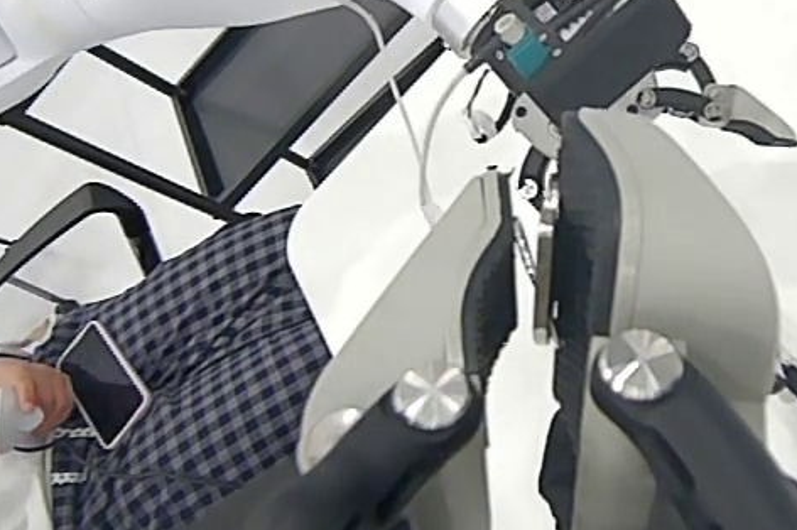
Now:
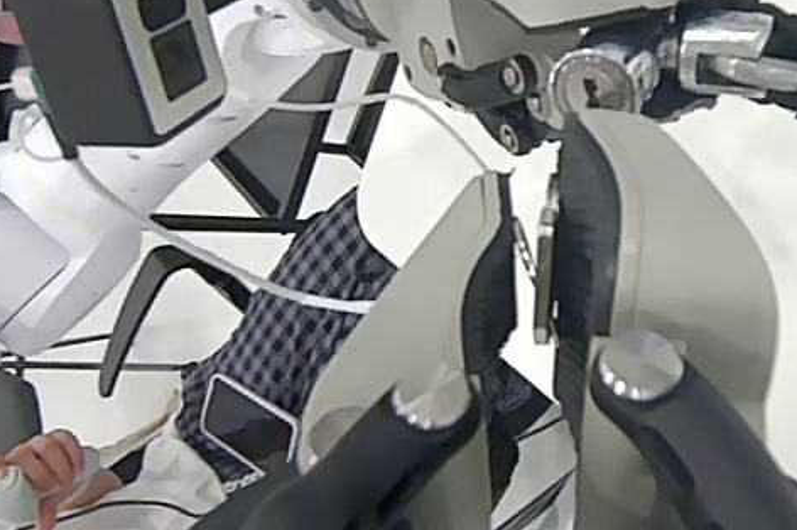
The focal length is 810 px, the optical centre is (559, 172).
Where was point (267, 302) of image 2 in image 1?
[171, 276]
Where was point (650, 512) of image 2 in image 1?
on the gripper
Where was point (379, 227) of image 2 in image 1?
[301, 249]
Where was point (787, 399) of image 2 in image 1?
out of view
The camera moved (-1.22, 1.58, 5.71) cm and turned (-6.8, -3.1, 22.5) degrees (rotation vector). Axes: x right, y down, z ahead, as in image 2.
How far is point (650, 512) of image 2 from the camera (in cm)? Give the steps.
In image 1: it moves with the camera, so can't triangulate
Depth ≈ 8.5 cm
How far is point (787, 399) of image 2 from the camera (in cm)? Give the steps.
In image 1: out of view, so can't triangulate
Depth ≈ 48.9 cm
